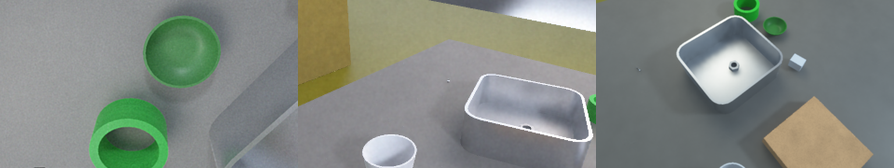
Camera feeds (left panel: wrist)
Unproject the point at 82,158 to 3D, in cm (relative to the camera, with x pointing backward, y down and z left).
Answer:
(-46.7, 10.7, 9.7)

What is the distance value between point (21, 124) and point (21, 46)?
115mm

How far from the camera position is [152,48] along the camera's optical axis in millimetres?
373

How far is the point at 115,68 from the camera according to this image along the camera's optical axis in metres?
0.400

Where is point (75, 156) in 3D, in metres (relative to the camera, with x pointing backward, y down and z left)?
(-0.465, 0.104, 0.105)

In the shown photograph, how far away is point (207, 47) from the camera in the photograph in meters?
0.374

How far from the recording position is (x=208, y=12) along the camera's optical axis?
14.38 inches

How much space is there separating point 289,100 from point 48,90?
0.287 meters

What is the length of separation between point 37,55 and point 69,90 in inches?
2.32

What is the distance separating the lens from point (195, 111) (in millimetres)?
428

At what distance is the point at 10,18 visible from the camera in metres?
0.371

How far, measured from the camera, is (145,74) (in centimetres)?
40.3

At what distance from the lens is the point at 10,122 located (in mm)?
439

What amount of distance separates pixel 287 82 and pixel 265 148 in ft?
0.454

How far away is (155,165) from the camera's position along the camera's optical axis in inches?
16.09

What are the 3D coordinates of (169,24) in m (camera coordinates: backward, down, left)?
(-0.360, -0.067, -0.022)
